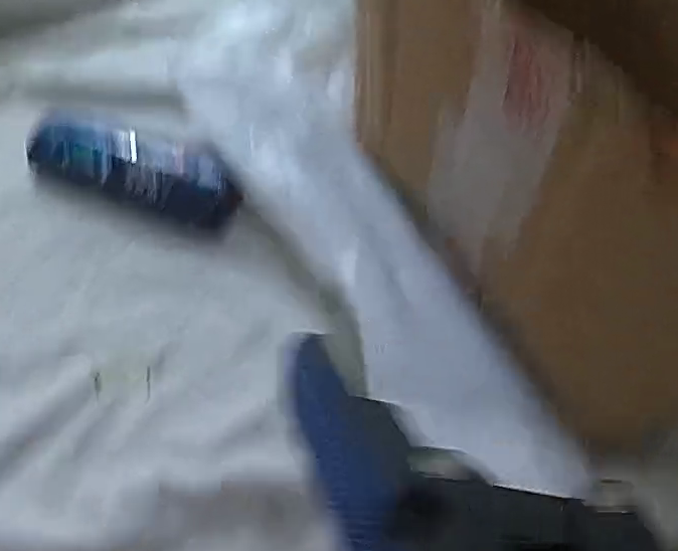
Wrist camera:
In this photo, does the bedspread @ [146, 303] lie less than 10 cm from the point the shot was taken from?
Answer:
no
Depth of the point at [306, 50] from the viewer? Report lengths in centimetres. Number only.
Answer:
36.9
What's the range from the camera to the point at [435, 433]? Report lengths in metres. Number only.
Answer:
0.233
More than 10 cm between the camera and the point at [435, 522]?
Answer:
no
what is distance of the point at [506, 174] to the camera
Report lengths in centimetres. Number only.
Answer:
23.4
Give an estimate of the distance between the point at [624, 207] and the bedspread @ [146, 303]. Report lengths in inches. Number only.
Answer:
8.7
